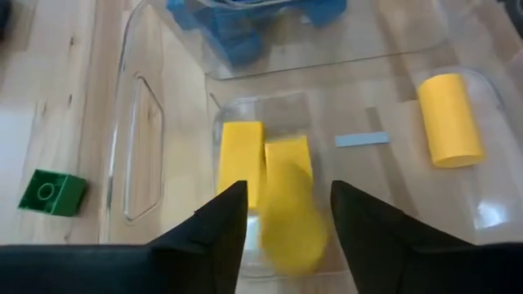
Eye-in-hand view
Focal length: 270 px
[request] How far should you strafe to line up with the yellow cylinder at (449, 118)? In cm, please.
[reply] 12.0 centimeters to the right.
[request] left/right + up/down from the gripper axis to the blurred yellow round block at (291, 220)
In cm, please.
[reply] 0.7 centimeters to the right / 4.3 centimeters down.
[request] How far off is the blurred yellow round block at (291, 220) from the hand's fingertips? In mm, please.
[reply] Approximately 61 millimeters.
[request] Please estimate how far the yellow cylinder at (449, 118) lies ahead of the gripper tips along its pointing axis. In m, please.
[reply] Approximately 0.085 meters.
